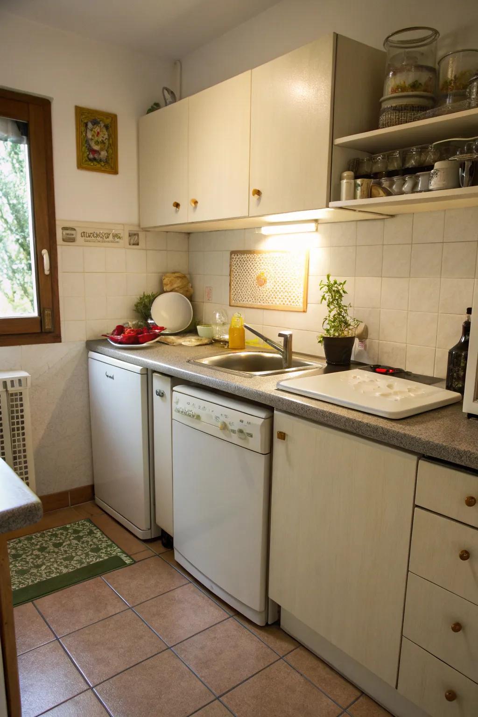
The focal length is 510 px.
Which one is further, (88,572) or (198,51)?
(198,51)

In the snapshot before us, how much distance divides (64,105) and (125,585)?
2351 mm

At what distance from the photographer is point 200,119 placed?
2426 mm

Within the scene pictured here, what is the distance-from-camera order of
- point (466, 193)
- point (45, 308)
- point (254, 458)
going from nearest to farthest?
point (466, 193) → point (254, 458) → point (45, 308)

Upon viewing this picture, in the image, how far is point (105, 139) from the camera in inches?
109

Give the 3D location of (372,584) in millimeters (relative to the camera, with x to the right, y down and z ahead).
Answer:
(387, 654, 1467)

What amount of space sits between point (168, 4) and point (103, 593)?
8.54 feet

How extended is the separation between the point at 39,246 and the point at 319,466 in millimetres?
1899

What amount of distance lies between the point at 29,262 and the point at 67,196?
406 millimetres

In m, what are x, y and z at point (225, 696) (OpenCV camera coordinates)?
(-0.04, 1.06, 1.58)

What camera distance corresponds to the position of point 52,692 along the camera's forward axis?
1.60 meters

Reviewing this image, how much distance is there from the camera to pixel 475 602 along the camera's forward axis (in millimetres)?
1229

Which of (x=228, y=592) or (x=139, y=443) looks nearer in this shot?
(x=228, y=592)

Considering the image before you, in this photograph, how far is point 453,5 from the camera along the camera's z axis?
1.75 meters

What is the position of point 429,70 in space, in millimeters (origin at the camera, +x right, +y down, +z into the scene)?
(642, -973, 1713)

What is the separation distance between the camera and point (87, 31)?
8.46ft

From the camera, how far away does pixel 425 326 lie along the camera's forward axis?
195cm

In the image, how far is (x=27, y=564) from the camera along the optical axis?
2.28 m

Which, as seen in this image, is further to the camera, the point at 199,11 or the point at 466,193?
the point at 199,11

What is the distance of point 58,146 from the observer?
8.63 feet

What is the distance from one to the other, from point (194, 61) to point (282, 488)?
2.45m

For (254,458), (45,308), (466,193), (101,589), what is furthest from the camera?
(45,308)

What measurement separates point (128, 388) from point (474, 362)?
1570 millimetres
